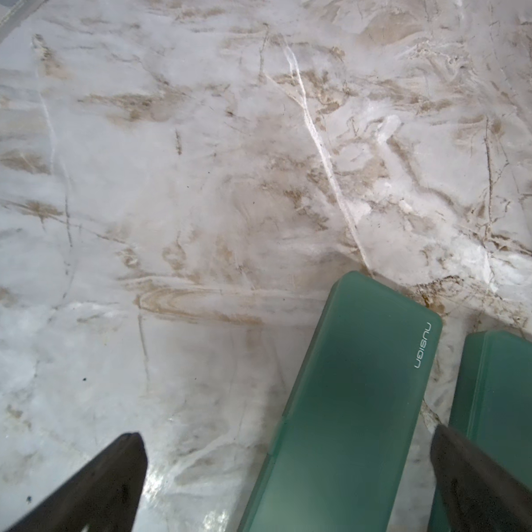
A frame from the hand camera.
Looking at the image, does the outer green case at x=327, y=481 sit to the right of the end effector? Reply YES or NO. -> YES
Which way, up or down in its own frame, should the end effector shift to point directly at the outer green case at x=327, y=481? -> down
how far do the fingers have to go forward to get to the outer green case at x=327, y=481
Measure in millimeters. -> 29
